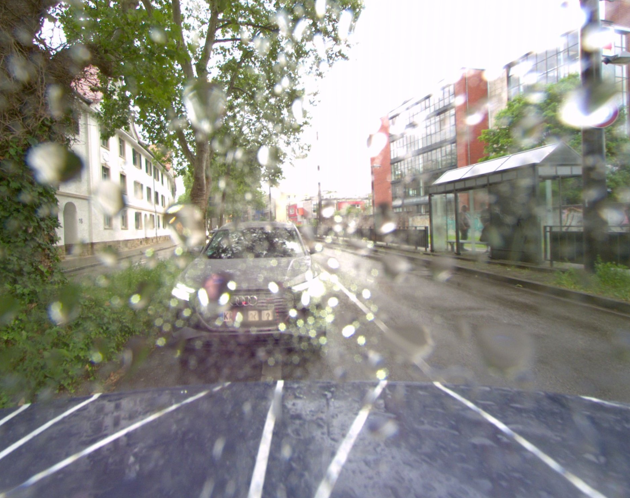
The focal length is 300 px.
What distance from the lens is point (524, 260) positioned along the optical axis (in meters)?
8.75

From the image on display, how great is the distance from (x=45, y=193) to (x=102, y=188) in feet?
67.2

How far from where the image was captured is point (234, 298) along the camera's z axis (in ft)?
10.3

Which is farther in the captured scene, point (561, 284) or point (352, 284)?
point (352, 284)

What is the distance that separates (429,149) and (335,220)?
60.0 ft

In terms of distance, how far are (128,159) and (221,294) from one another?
89.8 feet

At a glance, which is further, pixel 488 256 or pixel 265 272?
pixel 488 256

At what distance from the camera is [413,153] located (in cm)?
4217

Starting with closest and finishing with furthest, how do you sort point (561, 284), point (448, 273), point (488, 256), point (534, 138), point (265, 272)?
point (265, 272) → point (561, 284) → point (448, 273) → point (488, 256) → point (534, 138)

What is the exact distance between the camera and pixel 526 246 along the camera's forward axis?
8.69 m

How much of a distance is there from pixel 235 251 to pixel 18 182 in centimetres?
324

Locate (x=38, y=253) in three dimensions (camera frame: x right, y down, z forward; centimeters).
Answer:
(-306, 6, 302)

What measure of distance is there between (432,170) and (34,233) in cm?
4139

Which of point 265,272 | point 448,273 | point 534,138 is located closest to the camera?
point 265,272

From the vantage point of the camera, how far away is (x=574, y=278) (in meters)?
7.32

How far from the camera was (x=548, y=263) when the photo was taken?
26.9 ft

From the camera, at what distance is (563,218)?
8461mm

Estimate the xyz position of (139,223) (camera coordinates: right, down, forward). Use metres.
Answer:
(-16.84, -2.36, 27.04)

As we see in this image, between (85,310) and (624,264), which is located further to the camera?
(624,264)

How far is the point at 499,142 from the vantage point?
28351 millimetres

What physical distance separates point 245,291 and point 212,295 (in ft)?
1.18

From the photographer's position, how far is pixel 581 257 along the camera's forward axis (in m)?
7.43

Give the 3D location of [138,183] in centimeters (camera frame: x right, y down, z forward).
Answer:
(-1752, -643, 2779)
